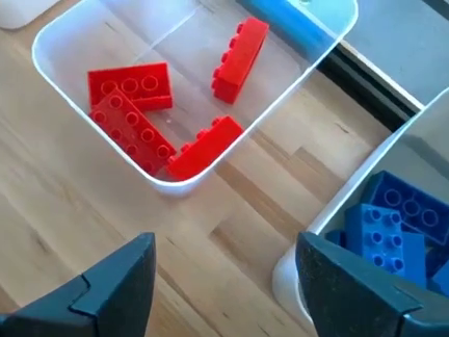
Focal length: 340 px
<question>Slicing the image top to bottom at a point between the red block at (238, 58) and the blue block at (427, 214), would the red block at (238, 58) be in the left or right half?</question>
<answer>Left.</answer>
<question>If the red block at (238, 58) is nudged a bit to the right in the camera view, does the horizontal gap between it and the small blue plastic brick at (374, 240) shrink?</question>
<answer>Yes.</answer>
<question>With the gripper at the image centre, which of its sides is less likely to bump the small blue plastic brick at (374, 240), left or right?</question>
<answer>Left.</answer>
